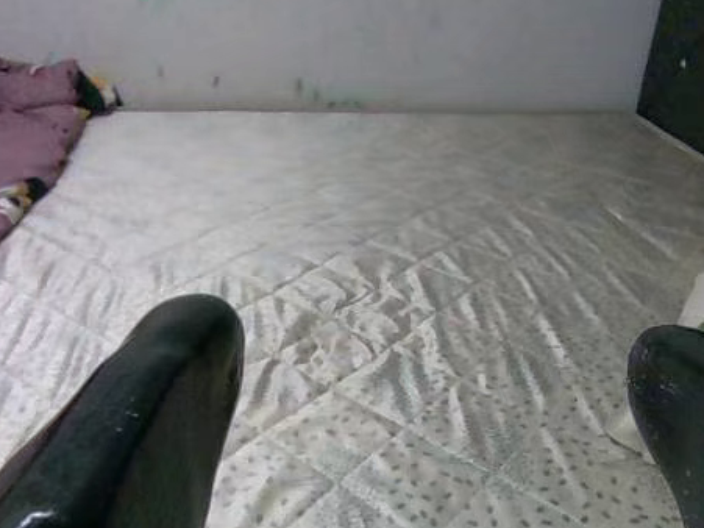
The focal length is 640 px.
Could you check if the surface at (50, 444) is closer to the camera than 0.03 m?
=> no
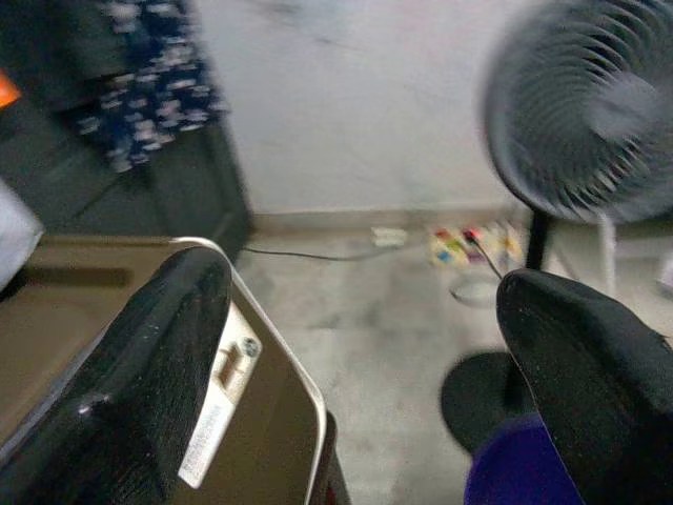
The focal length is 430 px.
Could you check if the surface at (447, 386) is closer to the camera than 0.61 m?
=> no
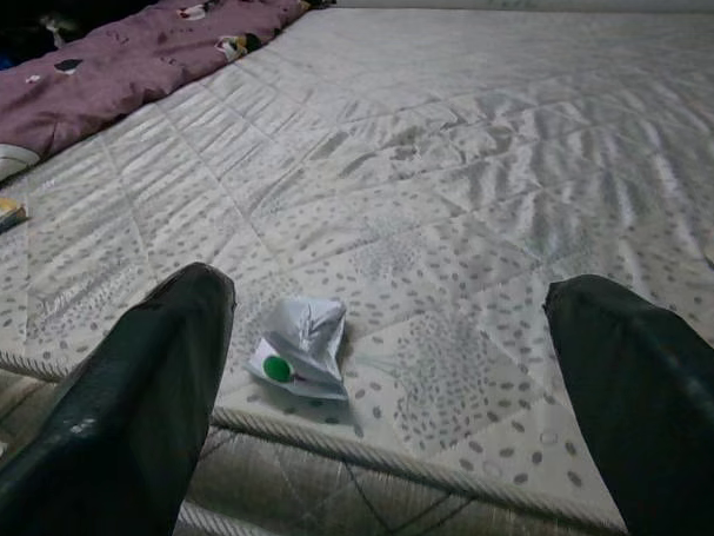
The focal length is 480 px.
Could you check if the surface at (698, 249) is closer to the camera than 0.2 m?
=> no
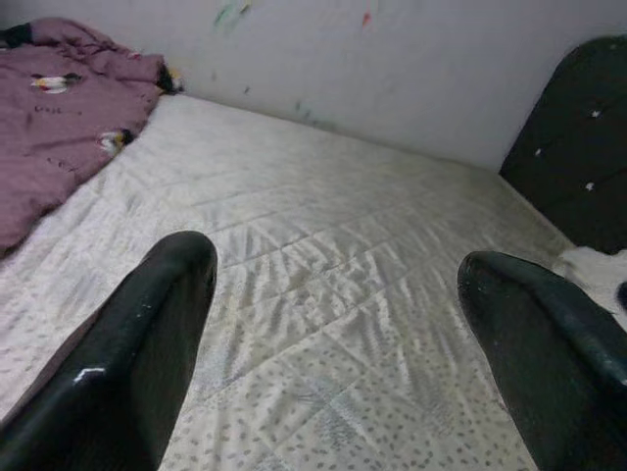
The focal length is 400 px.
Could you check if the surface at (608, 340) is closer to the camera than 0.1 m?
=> yes
